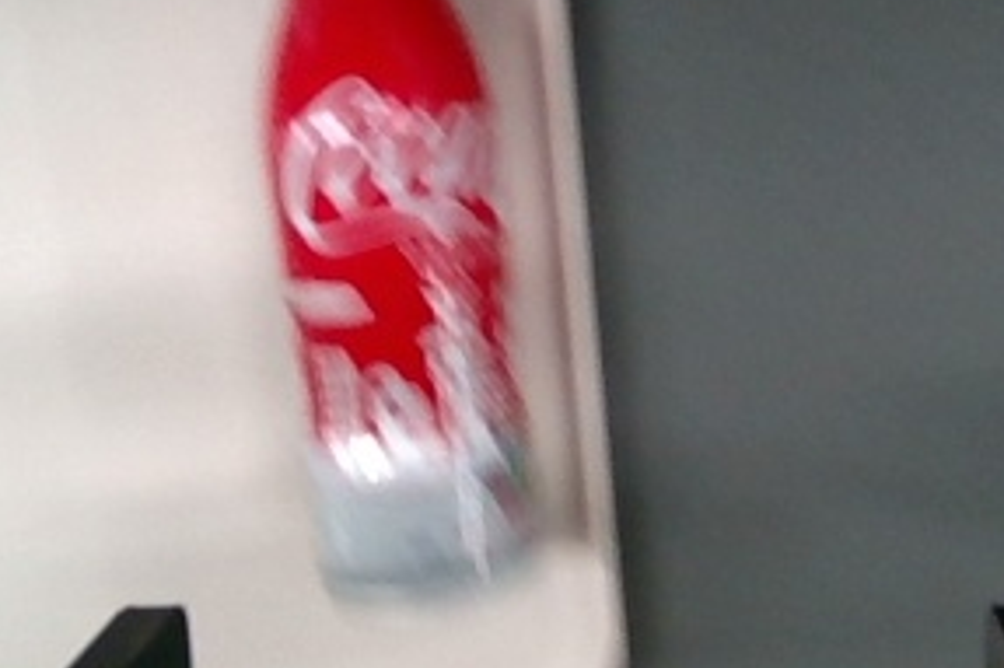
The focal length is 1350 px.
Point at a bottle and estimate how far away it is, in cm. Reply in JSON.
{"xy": [383, 124], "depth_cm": 29.7}
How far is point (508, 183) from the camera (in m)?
0.336
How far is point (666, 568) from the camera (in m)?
0.344
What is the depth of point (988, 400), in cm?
33.3
